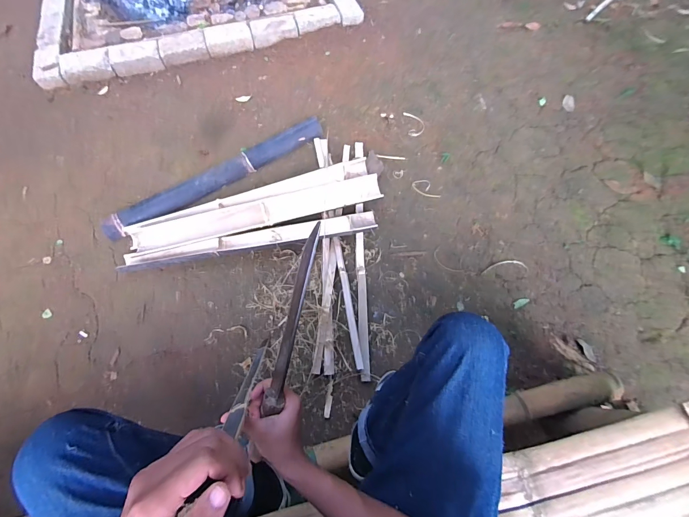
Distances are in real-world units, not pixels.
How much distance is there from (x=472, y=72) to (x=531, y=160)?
54.0cm

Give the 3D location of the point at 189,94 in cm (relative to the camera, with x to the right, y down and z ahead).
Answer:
(-70.5, -74.3, 151.5)

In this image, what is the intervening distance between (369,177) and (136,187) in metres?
0.938

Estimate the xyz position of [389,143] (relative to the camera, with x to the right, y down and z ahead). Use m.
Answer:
(0.187, -0.478, 1.382)

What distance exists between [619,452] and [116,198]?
5.387 ft

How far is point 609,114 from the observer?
150.9cm

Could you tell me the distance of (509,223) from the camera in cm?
126.8

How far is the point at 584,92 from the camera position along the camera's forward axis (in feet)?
4.989

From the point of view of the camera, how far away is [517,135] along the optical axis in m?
1.436

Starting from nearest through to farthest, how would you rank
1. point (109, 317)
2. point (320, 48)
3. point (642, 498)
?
1. point (642, 498)
2. point (109, 317)
3. point (320, 48)

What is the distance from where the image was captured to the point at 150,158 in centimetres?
140.2

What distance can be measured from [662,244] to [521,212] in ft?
1.740

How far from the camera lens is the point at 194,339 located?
1.116m

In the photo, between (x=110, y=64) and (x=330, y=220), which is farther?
(x=110, y=64)

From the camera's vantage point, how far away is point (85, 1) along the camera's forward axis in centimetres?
169.9

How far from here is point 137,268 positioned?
1197 millimetres

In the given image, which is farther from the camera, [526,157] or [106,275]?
[526,157]

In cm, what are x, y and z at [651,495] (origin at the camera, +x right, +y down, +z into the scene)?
(48.3, 37.2, 52.4)

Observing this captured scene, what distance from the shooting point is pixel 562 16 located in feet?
5.846

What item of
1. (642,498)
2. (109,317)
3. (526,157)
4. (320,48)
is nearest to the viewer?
(642,498)

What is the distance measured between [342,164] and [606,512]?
1120 millimetres

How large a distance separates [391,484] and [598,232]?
1275 millimetres
